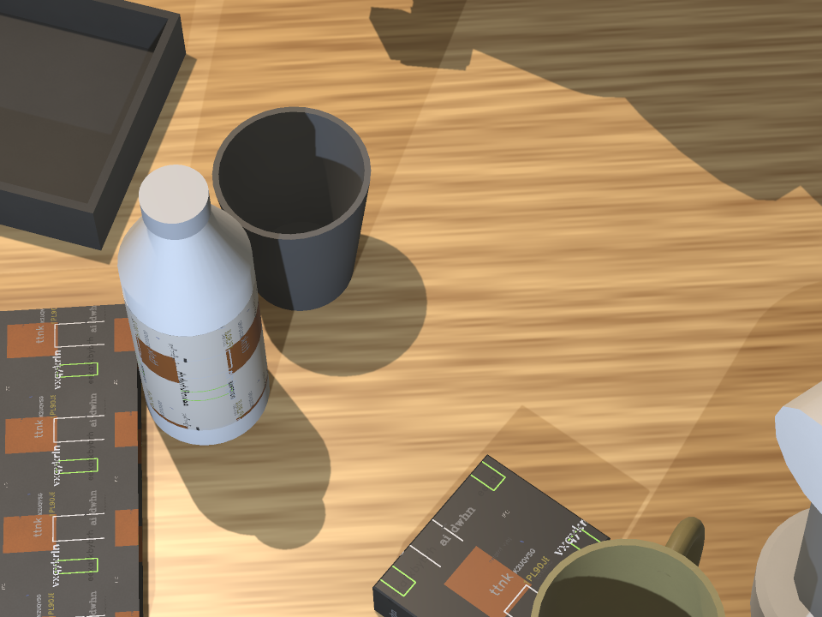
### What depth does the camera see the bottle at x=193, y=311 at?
about 1.21 m

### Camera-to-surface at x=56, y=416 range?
about 1.30 m

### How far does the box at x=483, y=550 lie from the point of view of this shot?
about 1.25 m

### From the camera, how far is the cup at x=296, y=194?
about 1.36 m

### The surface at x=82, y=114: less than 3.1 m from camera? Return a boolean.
true

